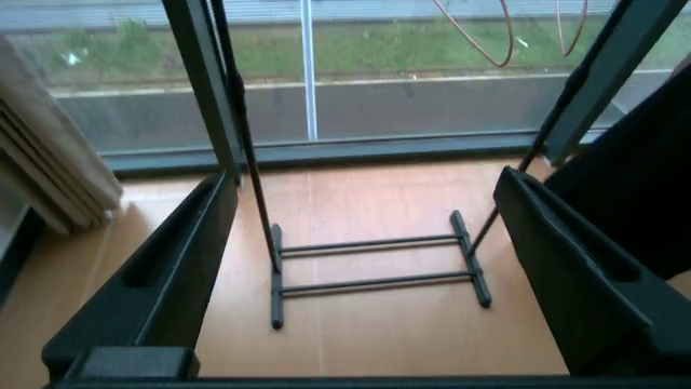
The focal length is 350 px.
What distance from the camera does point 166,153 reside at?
1.53 metres
